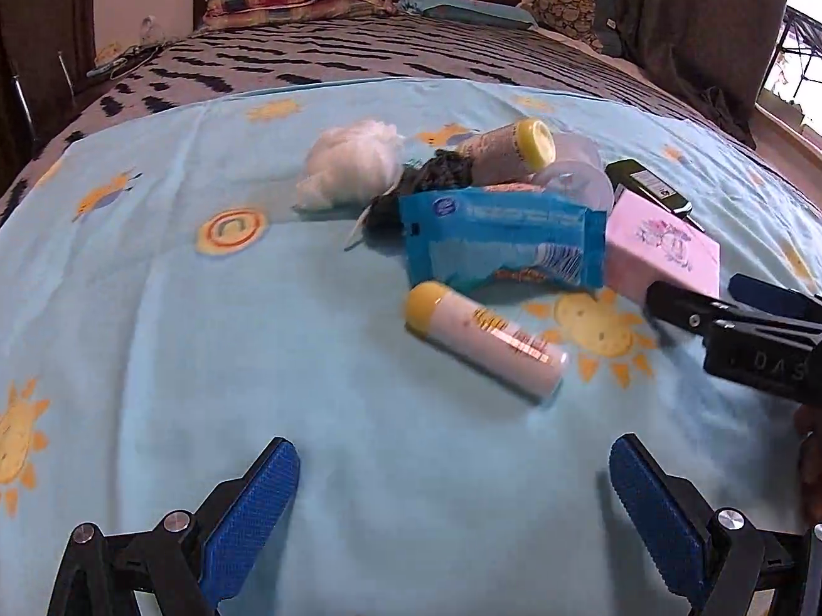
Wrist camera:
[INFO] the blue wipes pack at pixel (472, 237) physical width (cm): 4
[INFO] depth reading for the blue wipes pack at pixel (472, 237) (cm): 16
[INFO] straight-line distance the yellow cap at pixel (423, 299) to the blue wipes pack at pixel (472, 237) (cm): 3
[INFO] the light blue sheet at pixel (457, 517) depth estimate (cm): 11
